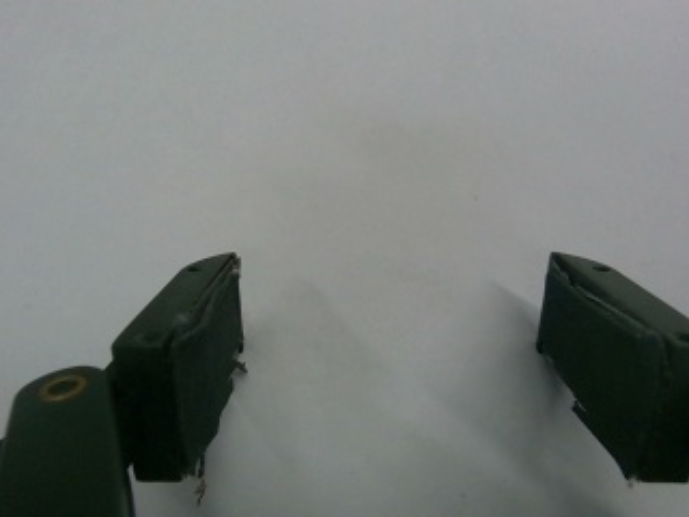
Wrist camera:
Question: Going by depth from the camera, is the point at [61, 337] the nearer one relative to the point at [565, 352]?
Answer: nope

Question: How far do you reckon the point at [61, 337] is from the point at [386, 369] (mm)? A rough figure will do.
Answer: 78 millimeters

Question: What's the 3D distance the point at [668, 136] to the point at [283, 446] (mm)? A rough figure will do.
Answer: 141 millimeters

Question: What's the distance to the point at [265, 343] from the camera position (mm)? A rough figure will do.
Answer: 111 millimeters

Question: The point at [668, 136] vs the point at [386, 369]: is the first one farther from the camera?
Answer: yep

Question: distance from camera to the point at [451, 311] (mm)? A rough figure will do.
Answer: 113 millimeters

Question: Please tell me the depth of the point at [283, 446] as seen from the camera. Answer in mm. A rough figure will do.
Answer: 99 millimeters

Question: Kindly provide the distance between the point at [265, 343] and the point at [565, 352]. Answer in mm. A rough figure will do.
Answer: 64 millimeters

